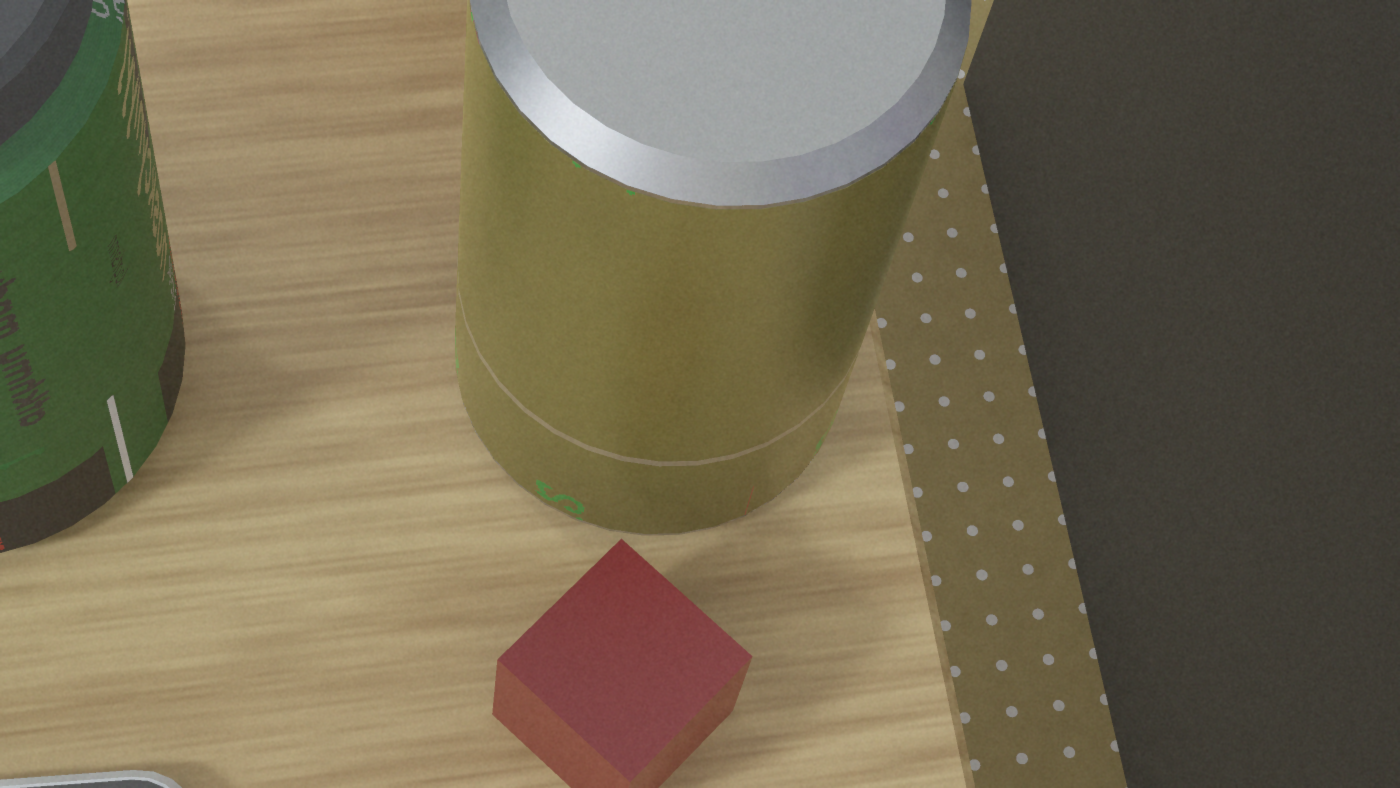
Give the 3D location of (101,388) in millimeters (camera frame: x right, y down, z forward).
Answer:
(-89, -1, 395)

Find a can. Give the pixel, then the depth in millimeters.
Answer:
(682,236), 341 millimeters

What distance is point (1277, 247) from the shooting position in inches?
42.52

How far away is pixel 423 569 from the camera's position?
1.426ft

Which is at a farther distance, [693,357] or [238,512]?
[238,512]

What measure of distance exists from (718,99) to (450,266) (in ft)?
0.433

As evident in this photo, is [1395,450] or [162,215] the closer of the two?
[162,215]

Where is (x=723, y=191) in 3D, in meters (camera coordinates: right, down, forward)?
(0.003, -0.025, 0.333)

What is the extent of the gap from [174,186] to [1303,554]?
72.1 centimetres

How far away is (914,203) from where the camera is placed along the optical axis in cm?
148.9

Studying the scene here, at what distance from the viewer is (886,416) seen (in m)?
0.454

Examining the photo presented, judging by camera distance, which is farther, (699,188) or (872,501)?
(872,501)

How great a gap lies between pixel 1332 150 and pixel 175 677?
2.260 feet

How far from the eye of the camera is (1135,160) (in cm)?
124.2

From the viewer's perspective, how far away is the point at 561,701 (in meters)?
0.399

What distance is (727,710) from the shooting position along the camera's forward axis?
424mm

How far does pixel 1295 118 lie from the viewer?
3.435 ft
